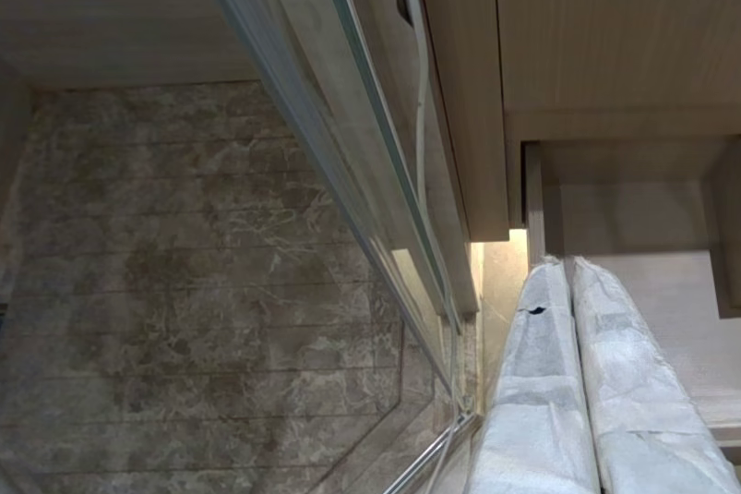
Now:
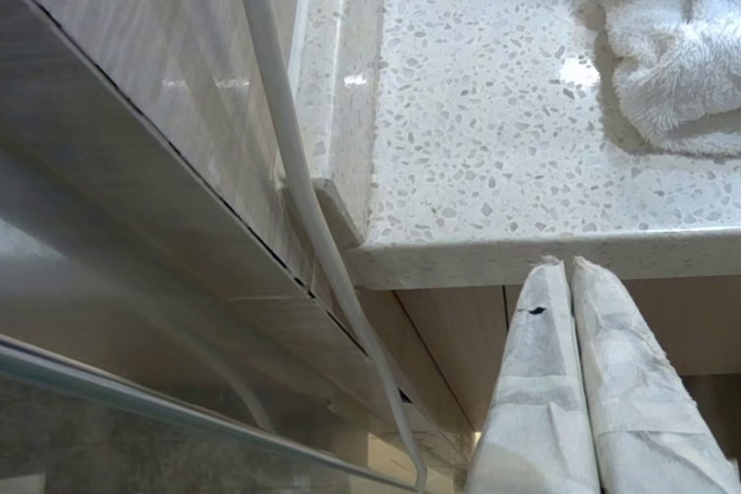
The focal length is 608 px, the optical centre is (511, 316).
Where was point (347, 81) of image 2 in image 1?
out of view
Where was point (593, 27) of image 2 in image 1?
out of view
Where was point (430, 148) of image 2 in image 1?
out of view
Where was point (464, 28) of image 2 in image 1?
out of view
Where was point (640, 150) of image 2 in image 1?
out of view
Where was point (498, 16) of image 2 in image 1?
out of view
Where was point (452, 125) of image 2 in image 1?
out of view
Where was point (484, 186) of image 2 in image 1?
out of view
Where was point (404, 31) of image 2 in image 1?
out of view
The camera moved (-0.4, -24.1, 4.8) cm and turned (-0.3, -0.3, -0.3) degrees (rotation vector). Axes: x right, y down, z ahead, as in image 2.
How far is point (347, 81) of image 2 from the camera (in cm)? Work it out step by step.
In image 1: out of view, so can't triangulate
Depth ≈ 25.8 cm
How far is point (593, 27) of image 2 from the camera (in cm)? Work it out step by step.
In image 1: out of view, so can't triangulate
Depth ≈ 29.1 cm
